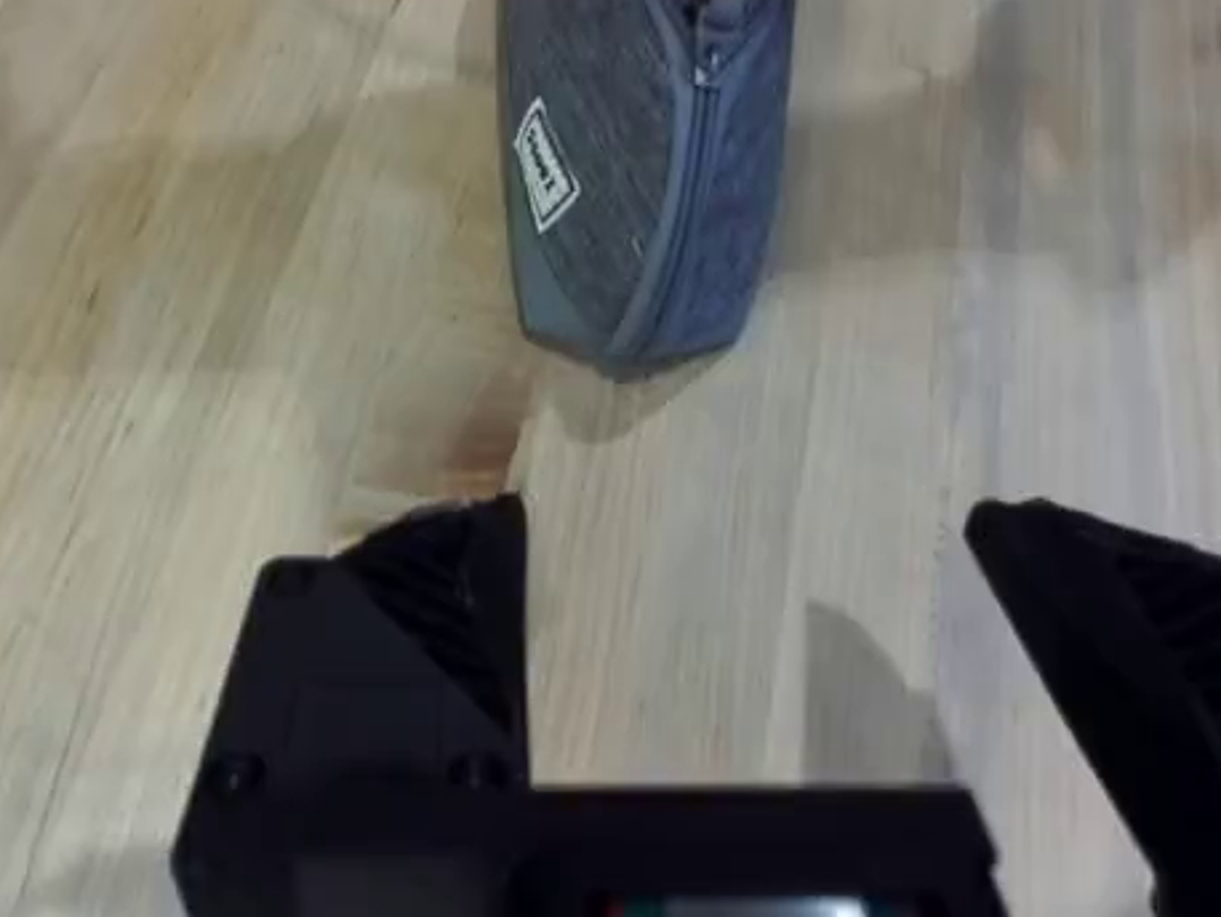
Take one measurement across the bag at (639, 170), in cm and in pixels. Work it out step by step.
Actual span ≈ 8.9 cm
Edges: (502, 170), (782, 170)
Span in the image = 782 − 502 = 280 px
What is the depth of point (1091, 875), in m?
0.272
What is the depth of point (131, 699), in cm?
26.7
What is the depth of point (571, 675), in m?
0.281
